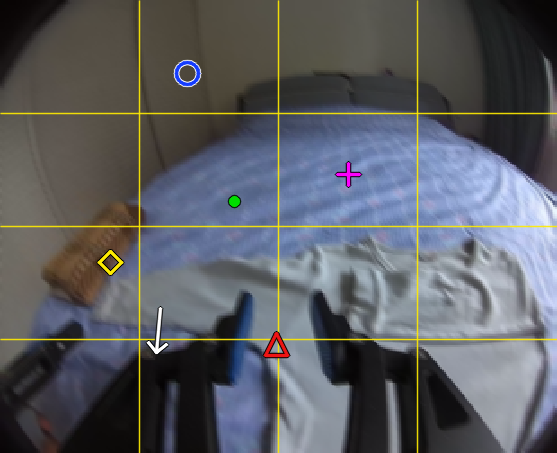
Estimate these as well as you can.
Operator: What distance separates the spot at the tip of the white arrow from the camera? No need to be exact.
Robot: The spot at the tip of the white arrow appears at a camera distance of 0.06 metres.
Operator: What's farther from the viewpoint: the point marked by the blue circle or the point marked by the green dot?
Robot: Of the point marked by the blue circle and the point marked by the green dot, the more distant from the viewpoint is the point marked by the blue circle.
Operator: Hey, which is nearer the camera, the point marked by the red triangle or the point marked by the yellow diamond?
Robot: In the depth comparison of the point marked by the red triangle and the point marked by the yellow diamond, the closer one is the point marked by the red triangle.
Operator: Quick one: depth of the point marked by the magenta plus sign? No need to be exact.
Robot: From the lens, the point marked by the magenta plus sign is about 0.42 metres away.
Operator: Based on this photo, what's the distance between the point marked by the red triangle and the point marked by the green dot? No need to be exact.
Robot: The segment joining the point marked by the red triangle and the point marked by the green dot has a length of 0.29 metres.
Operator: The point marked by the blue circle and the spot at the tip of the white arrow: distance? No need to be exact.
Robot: A straight line from the point marked by the blue circle to the spot at the tip of the white arrow would be 2.17 metres long.
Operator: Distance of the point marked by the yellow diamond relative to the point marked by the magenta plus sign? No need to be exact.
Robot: The distance of the point marked by the magenta plus sign from the point marked by the yellow diamond is about 0.50 metres.
